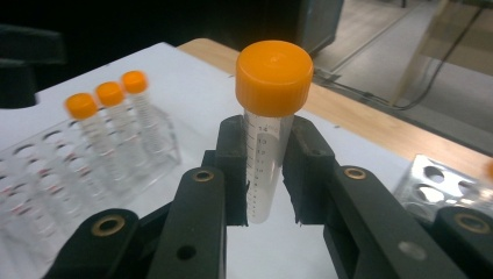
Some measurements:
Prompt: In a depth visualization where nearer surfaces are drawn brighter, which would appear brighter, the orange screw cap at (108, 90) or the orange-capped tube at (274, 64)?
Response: The orange-capped tube.

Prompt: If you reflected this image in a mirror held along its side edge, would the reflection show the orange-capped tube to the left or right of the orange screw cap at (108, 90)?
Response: Left.

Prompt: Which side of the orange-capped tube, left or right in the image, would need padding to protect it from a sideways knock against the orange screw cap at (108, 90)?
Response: Left.

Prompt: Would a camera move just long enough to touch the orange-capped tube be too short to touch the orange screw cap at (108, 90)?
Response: Yes.

